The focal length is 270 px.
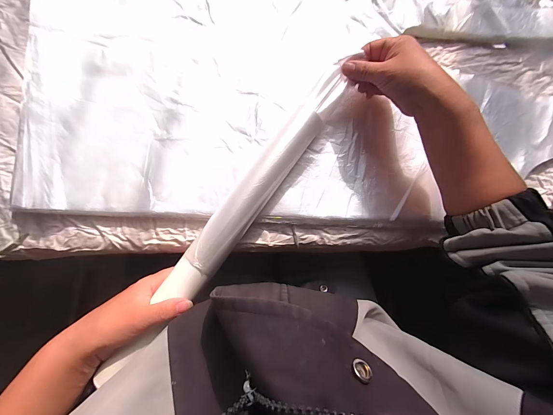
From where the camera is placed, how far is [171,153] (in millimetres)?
323

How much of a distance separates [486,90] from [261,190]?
34.1 cm

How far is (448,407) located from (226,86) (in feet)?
1.20

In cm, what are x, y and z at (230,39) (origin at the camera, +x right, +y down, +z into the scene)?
(-5.8, -21.2, 34.2)

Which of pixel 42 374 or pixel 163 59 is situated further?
pixel 163 59

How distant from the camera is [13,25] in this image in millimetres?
318

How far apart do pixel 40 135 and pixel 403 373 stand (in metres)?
0.43

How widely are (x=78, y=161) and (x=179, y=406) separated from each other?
277 mm

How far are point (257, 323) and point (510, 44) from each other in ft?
1.68

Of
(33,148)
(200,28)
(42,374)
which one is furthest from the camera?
(200,28)

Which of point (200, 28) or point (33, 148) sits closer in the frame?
point (33, 148)

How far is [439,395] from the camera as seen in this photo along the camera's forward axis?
18.5cm

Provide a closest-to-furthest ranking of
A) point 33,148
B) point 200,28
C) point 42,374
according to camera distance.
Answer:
1. point 42,374
2. point 33,148
3. point 200,28

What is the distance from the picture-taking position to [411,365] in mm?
210

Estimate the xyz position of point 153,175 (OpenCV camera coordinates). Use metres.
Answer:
(-0.144, -0.038, 0.317)

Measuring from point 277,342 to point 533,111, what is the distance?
0.47 meters

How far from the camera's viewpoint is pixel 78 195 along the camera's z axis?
30.5 centimetres

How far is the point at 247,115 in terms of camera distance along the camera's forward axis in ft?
1.10

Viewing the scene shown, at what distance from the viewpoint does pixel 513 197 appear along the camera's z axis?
24.8cm

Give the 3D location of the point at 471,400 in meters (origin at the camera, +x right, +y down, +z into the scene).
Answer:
(0.121, 0.120, 0.168)

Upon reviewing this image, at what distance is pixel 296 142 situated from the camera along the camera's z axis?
0.31 meters

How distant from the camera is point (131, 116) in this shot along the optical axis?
320mm
